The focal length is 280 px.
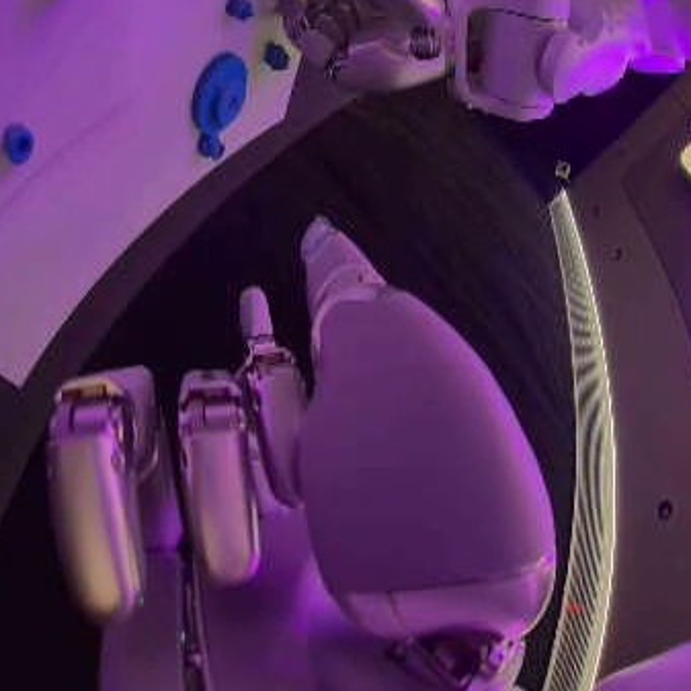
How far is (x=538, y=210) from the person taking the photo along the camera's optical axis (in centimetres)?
185.6

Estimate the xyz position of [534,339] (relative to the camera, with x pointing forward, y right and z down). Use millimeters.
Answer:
(1206, 947, -24)

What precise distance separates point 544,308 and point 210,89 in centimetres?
173.4

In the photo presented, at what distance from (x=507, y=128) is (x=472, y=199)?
4.607 feet

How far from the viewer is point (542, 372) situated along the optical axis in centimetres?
116.4

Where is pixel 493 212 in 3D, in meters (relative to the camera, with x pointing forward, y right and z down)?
(1.415, 0.865, -0.619)

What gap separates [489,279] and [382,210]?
1.886ft

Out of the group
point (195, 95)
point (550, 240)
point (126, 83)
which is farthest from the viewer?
point (550, 240)

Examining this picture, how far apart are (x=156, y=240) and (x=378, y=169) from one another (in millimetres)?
1029

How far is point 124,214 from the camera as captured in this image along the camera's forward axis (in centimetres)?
17.2

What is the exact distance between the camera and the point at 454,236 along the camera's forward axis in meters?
1.146

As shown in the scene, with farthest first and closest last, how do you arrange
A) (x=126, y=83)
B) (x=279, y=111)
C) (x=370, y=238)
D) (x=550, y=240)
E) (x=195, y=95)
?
(x=550, y=240)
(x=370, y=238)
(x=279, y=111)
(x=195, y=95)
(x=126, y=83)

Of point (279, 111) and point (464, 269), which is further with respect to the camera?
point (464, 269)

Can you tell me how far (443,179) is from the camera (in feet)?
4.199

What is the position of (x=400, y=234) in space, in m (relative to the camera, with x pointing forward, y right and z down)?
(0.996, 0.209, -0.332)

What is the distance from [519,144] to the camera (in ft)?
6.633

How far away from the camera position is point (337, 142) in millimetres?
1027

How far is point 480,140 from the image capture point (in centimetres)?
176.1

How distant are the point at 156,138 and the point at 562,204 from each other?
2931mm

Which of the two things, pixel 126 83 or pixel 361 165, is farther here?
pixel 361 165

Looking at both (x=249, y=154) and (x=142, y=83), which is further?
(x=249, y=154)

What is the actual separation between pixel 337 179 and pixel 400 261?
0.338m

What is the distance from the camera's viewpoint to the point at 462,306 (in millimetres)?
1029
